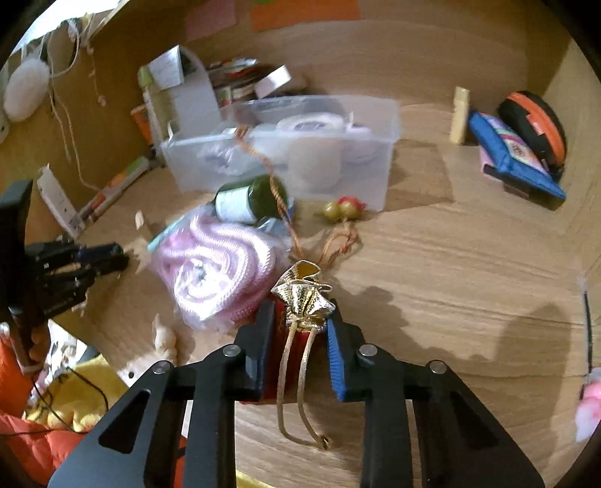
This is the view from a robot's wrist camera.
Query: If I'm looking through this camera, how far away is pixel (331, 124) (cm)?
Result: Maybe 19.6 centimetres.
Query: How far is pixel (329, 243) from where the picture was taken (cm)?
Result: 18.4 centimetres or so.
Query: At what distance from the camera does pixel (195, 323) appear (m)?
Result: That's 0.133 metres.
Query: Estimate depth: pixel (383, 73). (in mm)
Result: That's 301 millimetres.
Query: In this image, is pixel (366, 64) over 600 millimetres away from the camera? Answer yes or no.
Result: no
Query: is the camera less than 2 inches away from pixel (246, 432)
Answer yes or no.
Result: no
